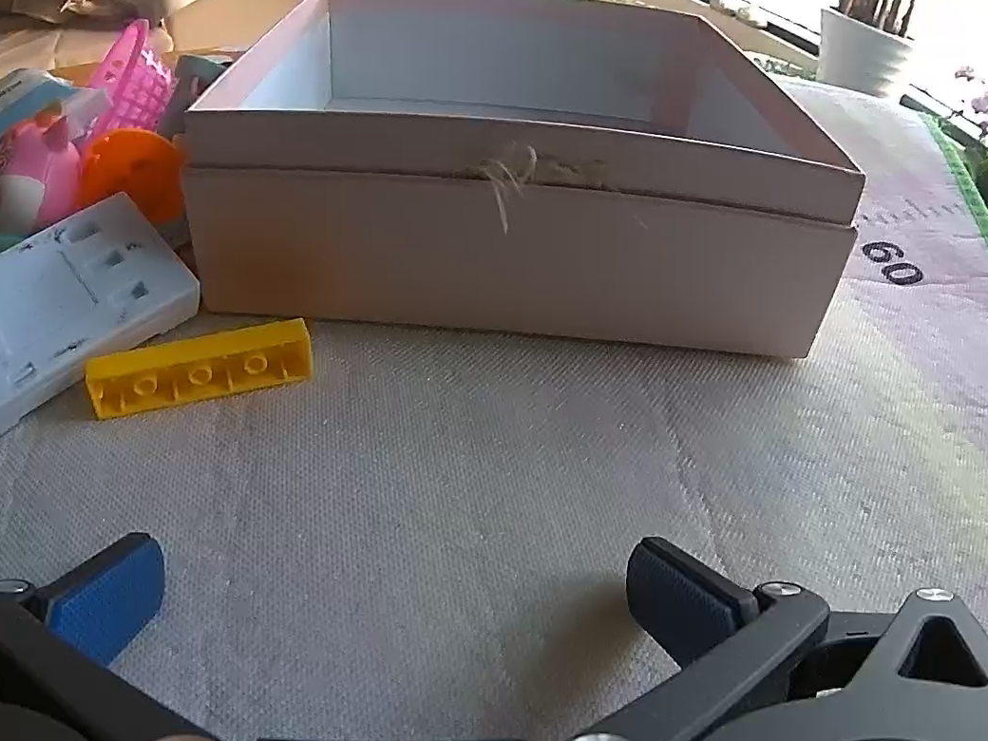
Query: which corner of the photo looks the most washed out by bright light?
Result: the top right
Query: Pick the nearer of the orange disc near column 127, row 173 and the yellow brick near column 199, row 366. Use a full sentence.
Result: Looking at the orange disc near column 127, row 173 and the yellow brick near column 199, row 366, what sits nearer the lens is the yellow brick.
Query: From this photo, how wide is the yellow brick near column 199, row 366? Answer in centimeters. Use a full sentence.
Result: The real width of the yellow brick near column 199, row 366 is roughly 1.8 centimetres.
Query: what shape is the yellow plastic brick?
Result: a long, narrow rectangular block
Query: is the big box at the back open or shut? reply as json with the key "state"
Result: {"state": "open"}
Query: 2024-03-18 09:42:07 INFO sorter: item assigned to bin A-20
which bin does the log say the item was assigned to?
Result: bin A-20
Query: Let me know the length of the yellow brick near column 199, row 366. Answer in centimeters. Use a full sentence.
Result: Taking its longest dimension, the yellow brick near column 199, row 366 measures about 6.4 centimetres.
